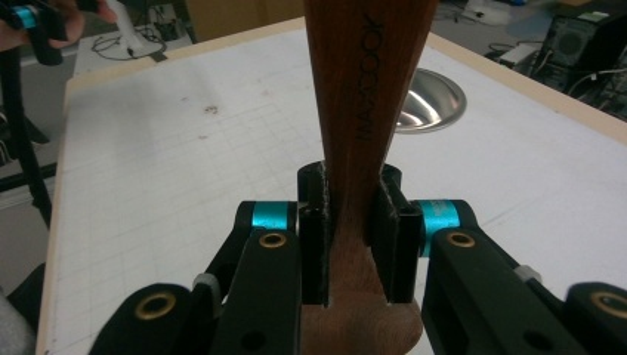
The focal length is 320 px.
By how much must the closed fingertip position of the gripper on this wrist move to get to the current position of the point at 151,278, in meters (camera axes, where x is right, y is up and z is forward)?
(-0.131, -0.070, 0.128)

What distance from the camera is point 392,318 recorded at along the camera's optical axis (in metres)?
0.11

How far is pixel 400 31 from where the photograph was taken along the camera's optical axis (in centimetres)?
5.7

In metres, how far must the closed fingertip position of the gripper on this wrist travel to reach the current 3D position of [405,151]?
0.23

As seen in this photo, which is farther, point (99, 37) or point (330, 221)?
point (99, 37)

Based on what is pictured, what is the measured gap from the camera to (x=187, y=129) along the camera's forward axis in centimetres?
37.7

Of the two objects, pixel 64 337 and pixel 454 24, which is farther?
pixel 454 24

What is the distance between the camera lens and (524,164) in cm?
29.8

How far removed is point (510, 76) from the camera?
1.427 feet

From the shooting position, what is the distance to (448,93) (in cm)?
38.0

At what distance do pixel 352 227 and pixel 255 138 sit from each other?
0.28 meters

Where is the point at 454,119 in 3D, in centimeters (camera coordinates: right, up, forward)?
(15.4, 6.3, 35.0)

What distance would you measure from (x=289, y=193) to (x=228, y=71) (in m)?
0.27

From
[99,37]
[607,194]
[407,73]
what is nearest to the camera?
[407,73]

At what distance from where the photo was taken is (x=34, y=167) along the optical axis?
37.7cm

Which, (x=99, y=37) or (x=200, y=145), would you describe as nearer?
(x=200, y=145)

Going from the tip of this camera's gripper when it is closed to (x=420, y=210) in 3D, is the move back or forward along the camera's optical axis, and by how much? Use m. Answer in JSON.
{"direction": "back", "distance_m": 0.037}

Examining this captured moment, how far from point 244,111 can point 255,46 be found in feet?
0.64

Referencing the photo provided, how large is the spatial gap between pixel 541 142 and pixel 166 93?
0.45 meters

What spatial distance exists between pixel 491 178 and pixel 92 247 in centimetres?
35.0

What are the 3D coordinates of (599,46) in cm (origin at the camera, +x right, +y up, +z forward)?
(113.1, 51.5, 126.3)

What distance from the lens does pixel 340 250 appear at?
97 mm

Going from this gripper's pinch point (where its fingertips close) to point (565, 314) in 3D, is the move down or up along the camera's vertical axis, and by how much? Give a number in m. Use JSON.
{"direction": "down", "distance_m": 0.017}

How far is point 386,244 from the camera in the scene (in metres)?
0.08

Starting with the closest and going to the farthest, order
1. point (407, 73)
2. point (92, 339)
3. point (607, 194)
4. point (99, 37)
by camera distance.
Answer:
point (407, 73) < point (92, 339) < point (607, 194) < point (99, 37)

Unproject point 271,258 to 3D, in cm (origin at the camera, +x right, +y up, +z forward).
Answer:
(-0.8, -1.5, 6.1)

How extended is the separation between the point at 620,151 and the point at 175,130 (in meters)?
0.46
